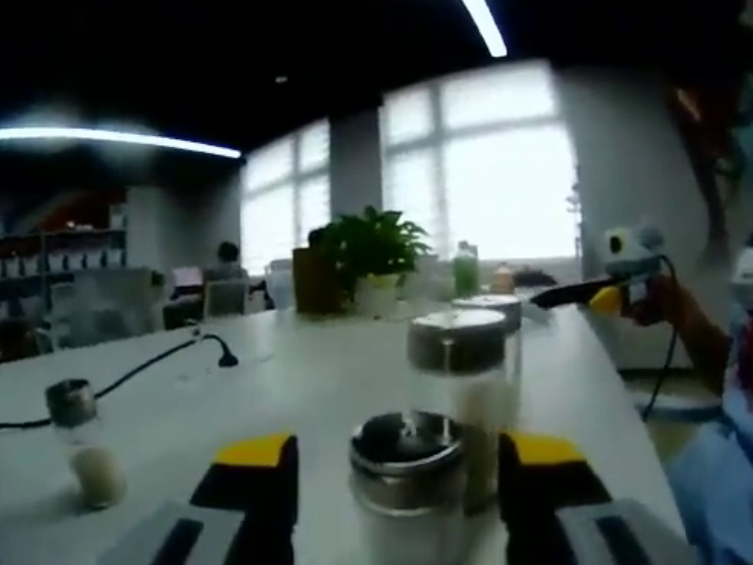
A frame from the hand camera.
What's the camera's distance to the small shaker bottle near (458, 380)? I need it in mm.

~155 millimetres

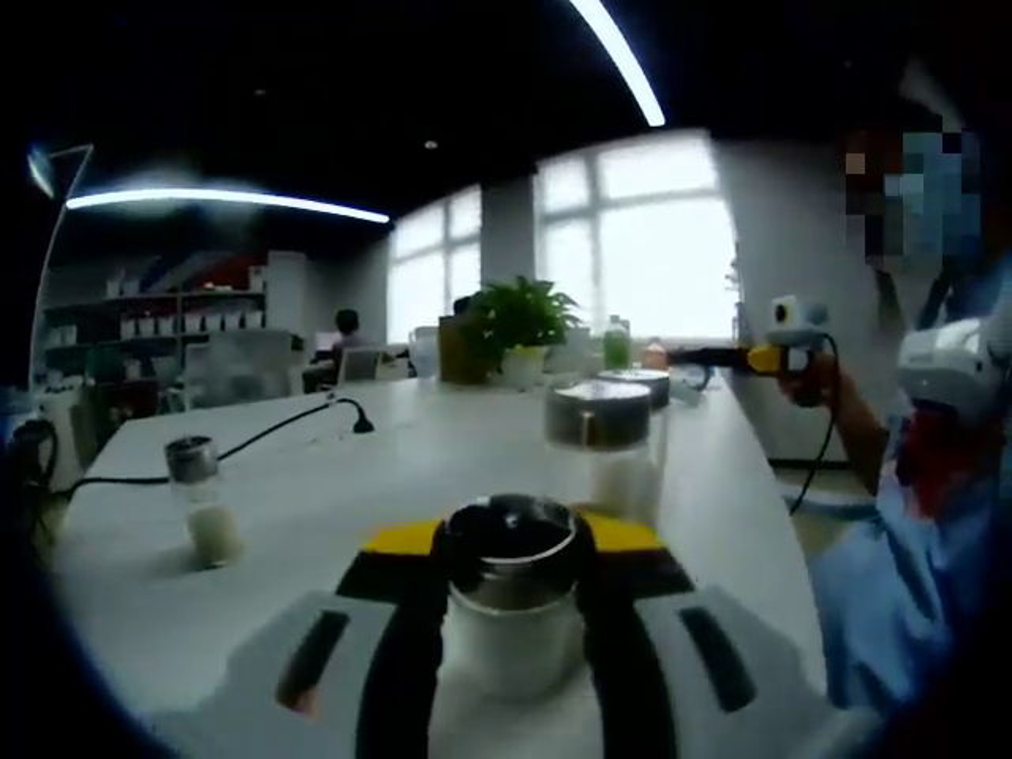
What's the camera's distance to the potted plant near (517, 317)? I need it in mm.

~1047 millimetres

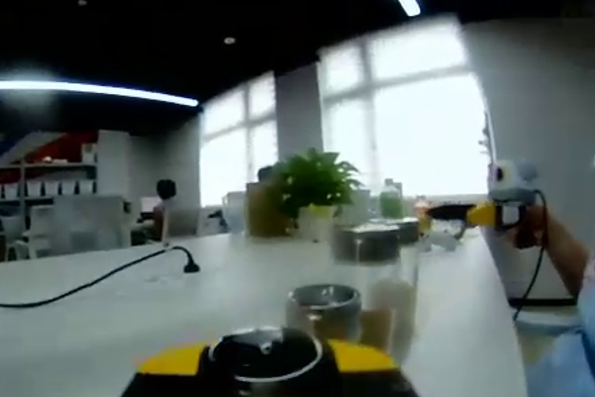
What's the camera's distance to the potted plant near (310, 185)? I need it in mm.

~1095 millimetres

